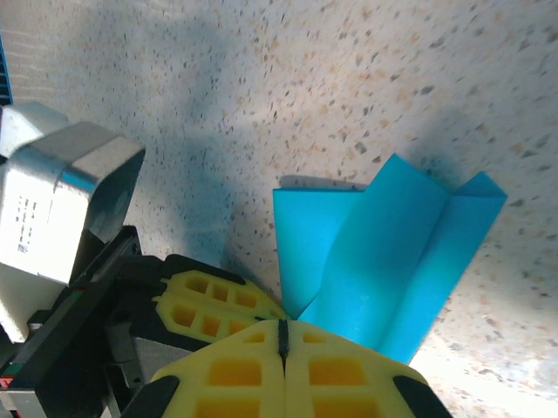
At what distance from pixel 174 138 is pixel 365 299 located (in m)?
0.151

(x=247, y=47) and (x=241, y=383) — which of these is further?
(x=247, y=47)

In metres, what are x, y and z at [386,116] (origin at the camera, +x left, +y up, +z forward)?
(-0.035, 0.032, 0.113)

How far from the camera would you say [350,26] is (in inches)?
4.61

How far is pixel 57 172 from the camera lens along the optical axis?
0.316ft

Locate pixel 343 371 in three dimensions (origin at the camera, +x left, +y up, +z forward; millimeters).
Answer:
(-14, -34, 72)

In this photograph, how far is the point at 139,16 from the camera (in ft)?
0.710

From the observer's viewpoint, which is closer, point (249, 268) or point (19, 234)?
point (19, 234)

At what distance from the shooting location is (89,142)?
112 mm

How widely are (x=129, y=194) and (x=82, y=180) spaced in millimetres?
40

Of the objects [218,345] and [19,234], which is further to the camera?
[19,234]

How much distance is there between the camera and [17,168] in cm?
9.5

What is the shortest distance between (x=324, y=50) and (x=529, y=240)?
91 mm

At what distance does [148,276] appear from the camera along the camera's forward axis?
0.478 feet

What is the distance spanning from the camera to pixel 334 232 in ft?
0.434

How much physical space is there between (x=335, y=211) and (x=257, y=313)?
58 millimetres

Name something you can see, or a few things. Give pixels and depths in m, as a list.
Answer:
- small printed label (28, 219): 0.102 m
- grey-white housing (79, 174): 0.098 m

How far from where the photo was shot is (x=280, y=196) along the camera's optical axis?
0.148m
